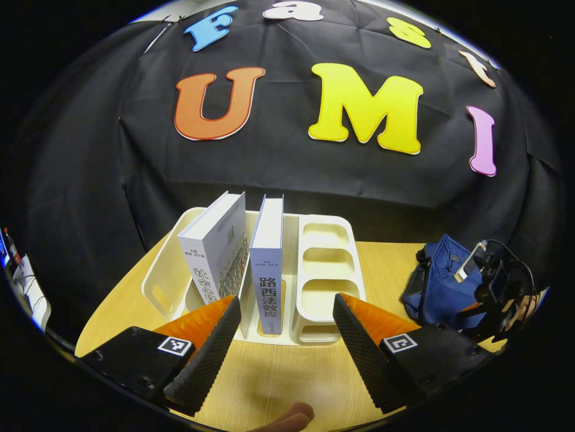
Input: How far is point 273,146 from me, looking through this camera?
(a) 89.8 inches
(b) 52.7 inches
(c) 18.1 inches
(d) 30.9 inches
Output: c
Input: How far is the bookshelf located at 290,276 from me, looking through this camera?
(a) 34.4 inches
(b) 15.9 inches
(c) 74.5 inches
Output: b
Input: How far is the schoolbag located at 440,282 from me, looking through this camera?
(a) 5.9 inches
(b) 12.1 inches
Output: b
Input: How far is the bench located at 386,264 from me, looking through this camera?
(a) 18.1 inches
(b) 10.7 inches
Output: a
